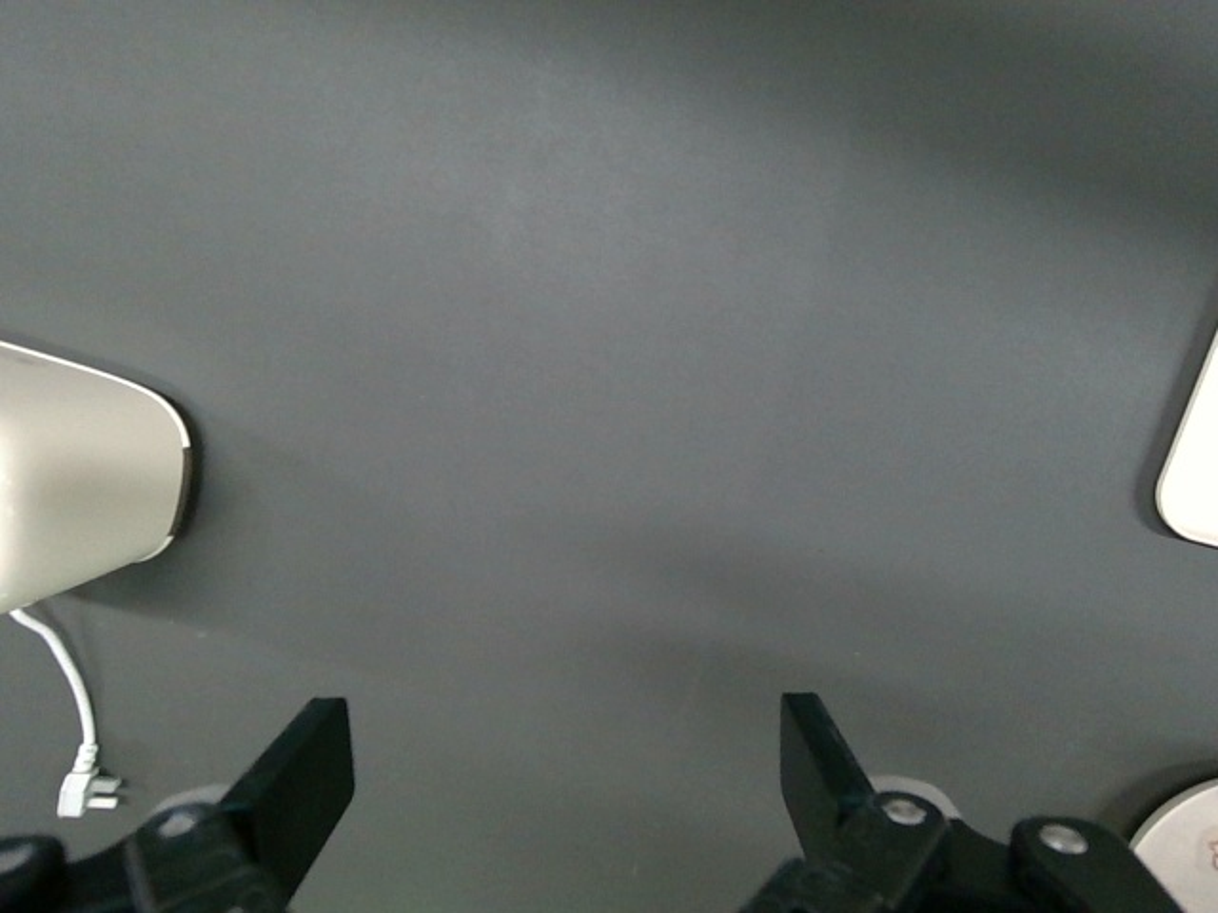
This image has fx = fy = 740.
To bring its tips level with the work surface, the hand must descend 371 millimeters.
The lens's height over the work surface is 522 millimeters.
